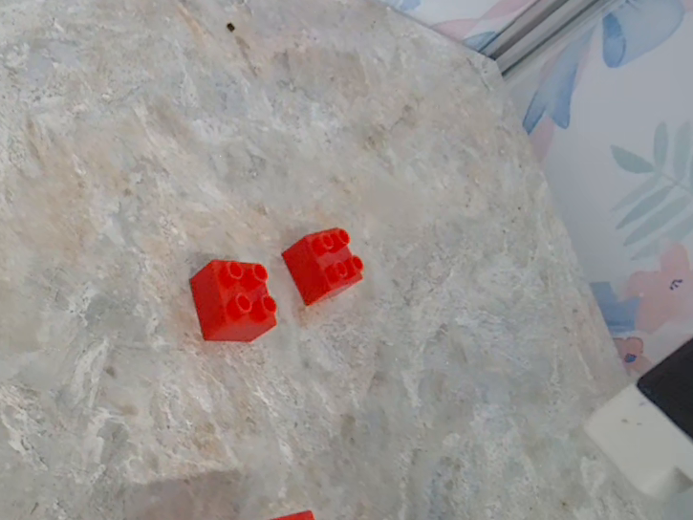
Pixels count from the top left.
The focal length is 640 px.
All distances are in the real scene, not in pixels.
Question: distance between the spot at pixel (x=238, y=315) and the spot at pixel (x=373, y=374)?
Answer: 12.0 cm.

Question: Verify: the spot at pixel (x=238, y=315) has smaller depth from the camera than the spot at pixel (x=652, y=211). True or false?
Answer: True.

Question: Could you tell me how far apart the spot at pixel (x=274, y=484) and the spot at pixel (x=320, y=456) really are?
Answer: 3.8 cm.

